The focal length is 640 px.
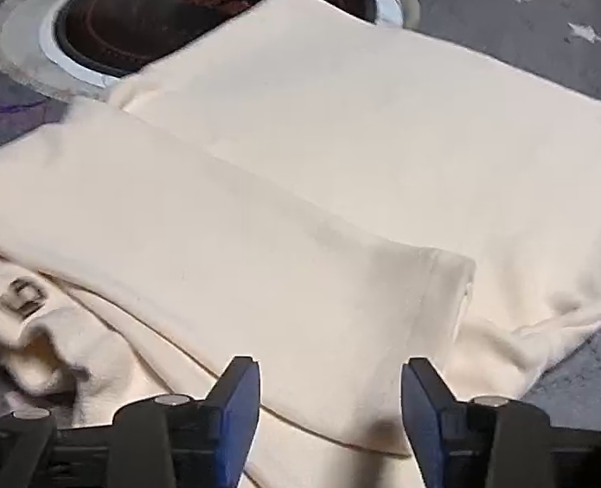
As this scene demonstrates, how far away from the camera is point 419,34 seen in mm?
385

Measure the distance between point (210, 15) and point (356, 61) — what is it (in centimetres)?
13.0

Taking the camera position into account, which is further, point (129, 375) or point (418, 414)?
point (129, 375)

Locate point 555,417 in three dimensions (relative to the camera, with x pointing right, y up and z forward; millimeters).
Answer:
(87, -61, 204)

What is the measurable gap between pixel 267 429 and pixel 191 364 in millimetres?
31

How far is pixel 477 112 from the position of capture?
0.321m

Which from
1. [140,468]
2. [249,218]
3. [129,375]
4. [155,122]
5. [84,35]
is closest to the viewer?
[140,468]

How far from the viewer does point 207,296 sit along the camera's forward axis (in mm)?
221

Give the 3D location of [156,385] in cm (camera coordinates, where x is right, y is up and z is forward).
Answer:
(-4.4, -4.4, 19.2)

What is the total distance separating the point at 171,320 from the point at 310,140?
12.6cm

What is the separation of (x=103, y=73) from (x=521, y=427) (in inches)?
13.64

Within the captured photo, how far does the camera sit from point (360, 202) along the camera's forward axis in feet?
0.879

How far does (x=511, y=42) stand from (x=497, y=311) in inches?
9.66

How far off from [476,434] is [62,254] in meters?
0.176

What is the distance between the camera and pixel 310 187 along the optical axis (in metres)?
0.275

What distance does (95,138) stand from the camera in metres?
0.277

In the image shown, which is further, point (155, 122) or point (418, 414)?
point (155, 122)

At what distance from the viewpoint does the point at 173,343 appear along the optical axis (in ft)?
0.662

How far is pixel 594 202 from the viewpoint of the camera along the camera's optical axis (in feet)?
0.884

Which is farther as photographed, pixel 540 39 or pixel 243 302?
pixel 540 39

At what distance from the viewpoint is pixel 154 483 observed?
0.242 feet

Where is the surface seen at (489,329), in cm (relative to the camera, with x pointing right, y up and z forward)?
(6.4, -2.9, 20.9)

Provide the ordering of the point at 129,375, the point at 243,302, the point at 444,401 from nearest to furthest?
the point at 444,401, the point at 129,375, the point at 243,302
